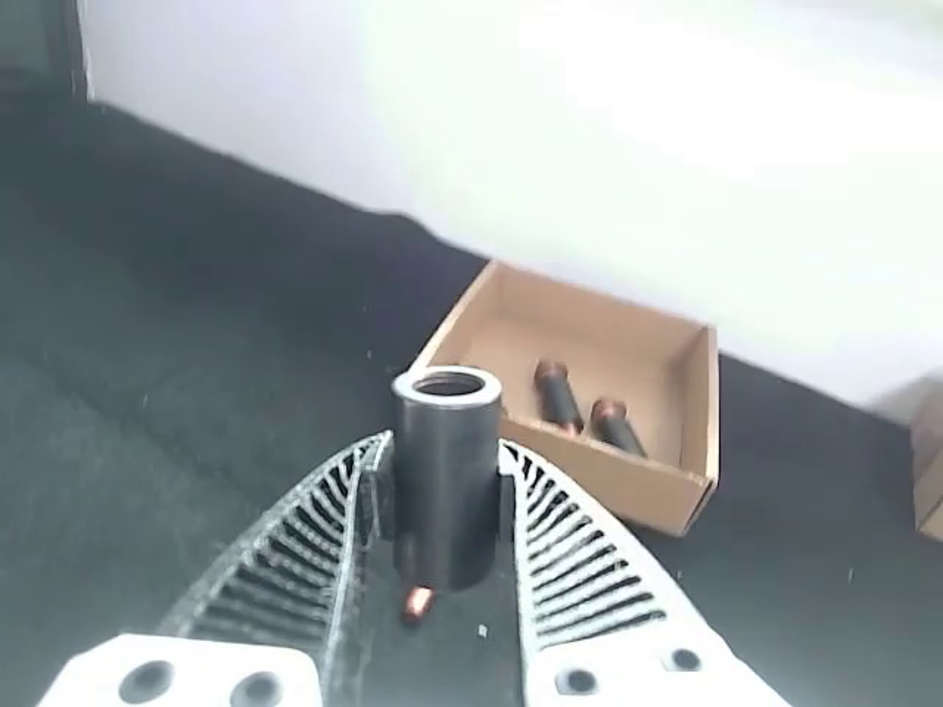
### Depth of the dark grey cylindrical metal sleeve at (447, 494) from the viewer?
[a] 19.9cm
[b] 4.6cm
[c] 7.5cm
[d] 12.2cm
[d]

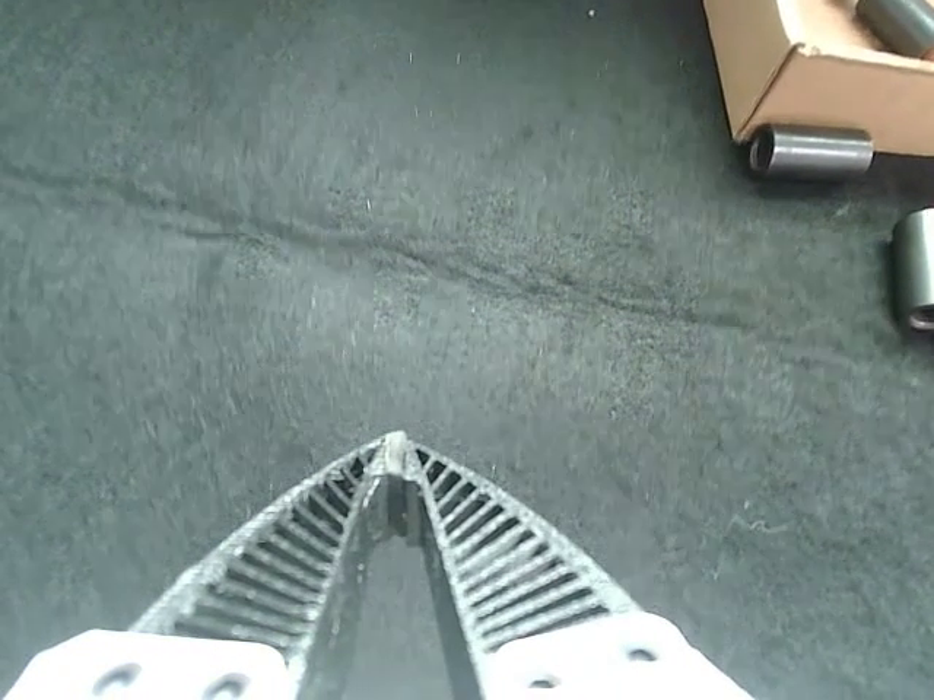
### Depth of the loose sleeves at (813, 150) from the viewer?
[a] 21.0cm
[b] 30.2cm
[a]

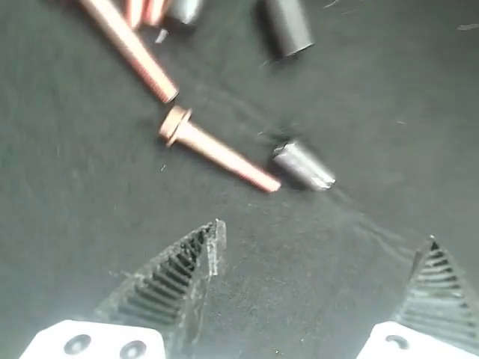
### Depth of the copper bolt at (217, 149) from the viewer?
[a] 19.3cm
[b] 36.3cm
[a]

